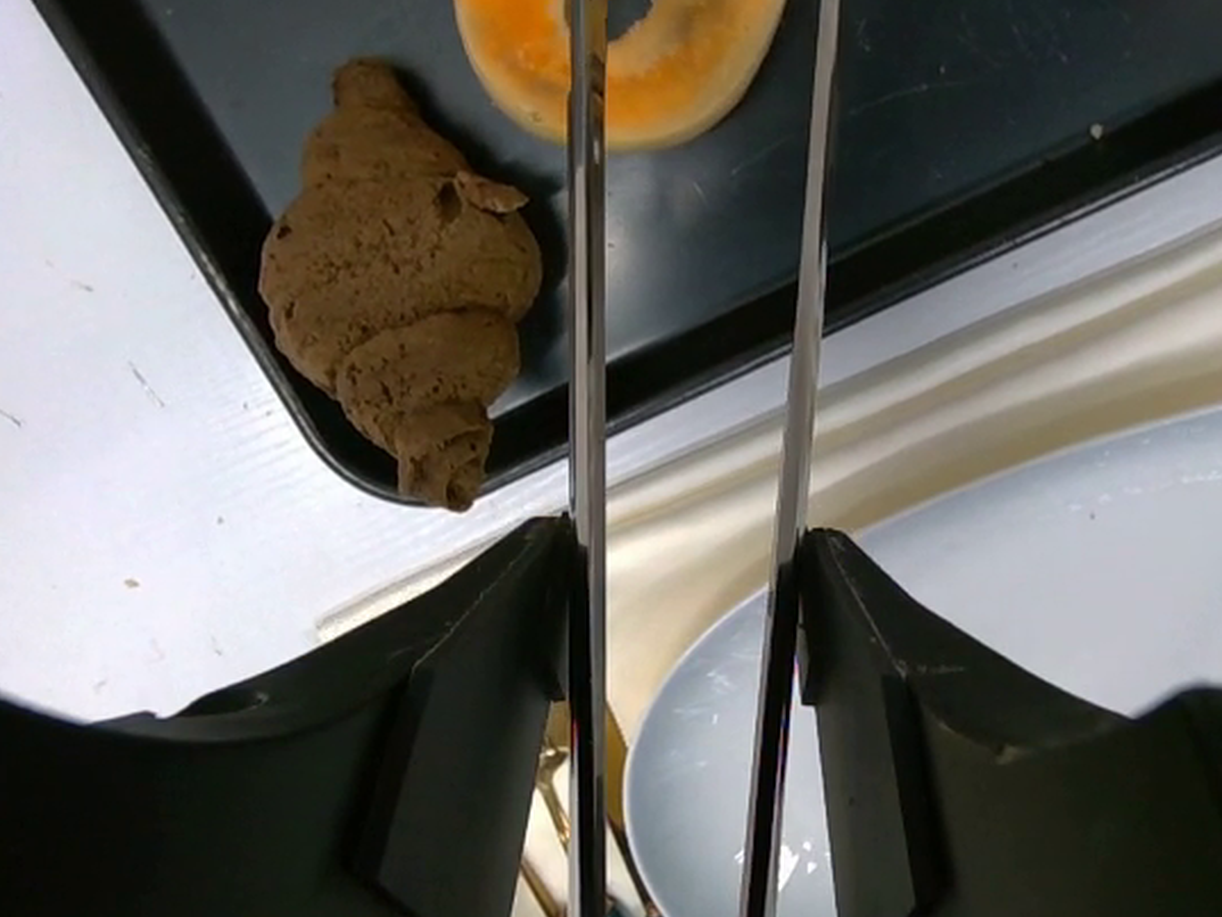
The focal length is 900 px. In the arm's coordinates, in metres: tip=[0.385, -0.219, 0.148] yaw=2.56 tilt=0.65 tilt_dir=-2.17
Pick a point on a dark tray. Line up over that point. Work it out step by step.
Dark tray: at (1027, 26)
Going straight down, the gripper lands at: (695, 400)
Gap right in the image ≈ 0.091 m
Gap up in the image ≈ 0.107 m
Image right, in the arm's axes = (cos(yaw), sin(yaw)) = (cos(2.56), sin(2.56)) = (-0.836, 0.549)
Image up, in the arm's axes = (-sin(yaw), cos(yaw)) = (-0.549, -0.836)
Move = gap right × image right + gap up × image up = 0.091 × (-0.836, 0.549) + 0.107 × (-0.549, -0.836) = (-0.135, -0.039) m
New position = tip + move = (0.385, -0.219) + (-0.135, -0.039) = (0.250, -0.258) m
Length of the move = √((-0.135)² + (-0.039)²) = 0.141 m
Already lined up (within 0.02 m)? 0.141 ≥ 0.02, so no
